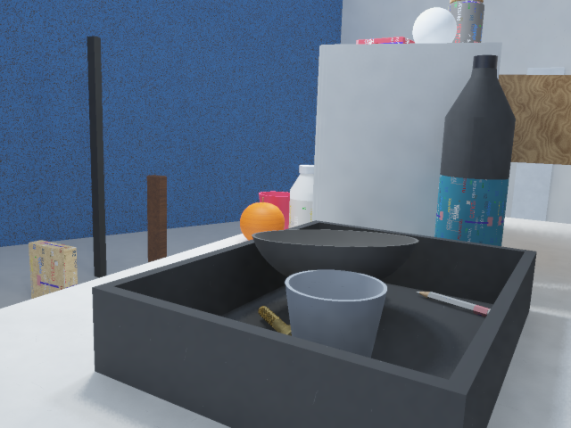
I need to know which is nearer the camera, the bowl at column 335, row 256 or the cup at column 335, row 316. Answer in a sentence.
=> The cup is nearer.
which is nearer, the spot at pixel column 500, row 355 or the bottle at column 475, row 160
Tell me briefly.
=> Going with the spot at pixel column 500, row 355.
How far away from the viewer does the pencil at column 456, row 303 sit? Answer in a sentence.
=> I'd say 0.605m.
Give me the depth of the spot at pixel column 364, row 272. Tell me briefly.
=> About 0.483m from the camera.
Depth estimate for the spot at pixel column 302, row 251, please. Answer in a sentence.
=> That's 0.473m.
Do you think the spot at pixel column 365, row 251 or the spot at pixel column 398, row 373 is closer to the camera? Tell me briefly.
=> The spot at pixel column 398, row 373.
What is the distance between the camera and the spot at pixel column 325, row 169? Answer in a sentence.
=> Its depth is about 0.793m.
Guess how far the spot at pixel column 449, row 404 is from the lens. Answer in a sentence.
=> It's roughly 0.273m from the lens.
